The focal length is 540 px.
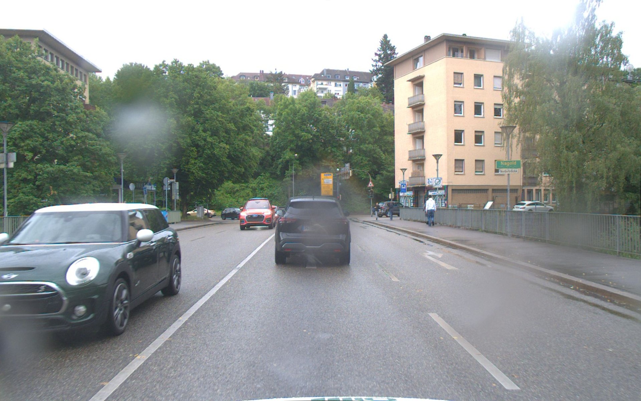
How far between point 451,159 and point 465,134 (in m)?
3.10

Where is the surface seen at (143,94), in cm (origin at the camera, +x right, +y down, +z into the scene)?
(-1806, -974, 5352)

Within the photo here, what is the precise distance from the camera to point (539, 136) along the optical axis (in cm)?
4025

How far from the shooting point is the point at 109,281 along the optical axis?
6.04 m

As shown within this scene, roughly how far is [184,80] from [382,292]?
164 ft

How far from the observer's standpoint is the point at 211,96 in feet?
190

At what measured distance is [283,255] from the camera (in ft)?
40.1

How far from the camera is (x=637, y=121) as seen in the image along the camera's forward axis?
43822 mm

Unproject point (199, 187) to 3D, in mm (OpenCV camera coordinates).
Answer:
(-13497, -932, 57555)

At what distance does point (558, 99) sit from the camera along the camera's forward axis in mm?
44476

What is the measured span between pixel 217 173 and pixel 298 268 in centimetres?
4381

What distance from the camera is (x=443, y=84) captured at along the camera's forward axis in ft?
182

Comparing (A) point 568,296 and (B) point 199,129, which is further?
(B) point 199,129

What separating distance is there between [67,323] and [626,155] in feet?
137

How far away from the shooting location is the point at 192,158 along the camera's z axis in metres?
52.6

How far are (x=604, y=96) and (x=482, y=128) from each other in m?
17.0

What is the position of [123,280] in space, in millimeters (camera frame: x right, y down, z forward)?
(-2314, 911, 6175)

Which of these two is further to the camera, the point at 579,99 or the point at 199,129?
the point at 199,129

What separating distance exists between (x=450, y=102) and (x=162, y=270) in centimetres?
5112

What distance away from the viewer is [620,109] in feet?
138

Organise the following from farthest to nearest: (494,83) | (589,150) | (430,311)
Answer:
(494,83)
(589,150)
(430,311)

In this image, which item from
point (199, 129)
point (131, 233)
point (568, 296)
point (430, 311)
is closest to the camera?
point (430, 311)

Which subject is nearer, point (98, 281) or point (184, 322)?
point (98, 281)
